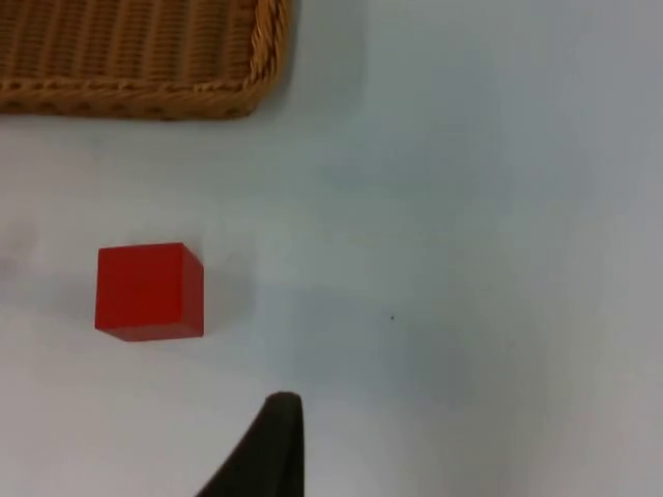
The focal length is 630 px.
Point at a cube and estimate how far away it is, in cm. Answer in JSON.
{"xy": [150, 291], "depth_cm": 36.0}
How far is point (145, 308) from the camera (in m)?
0.357
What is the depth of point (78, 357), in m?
0.401
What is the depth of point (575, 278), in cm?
40.1
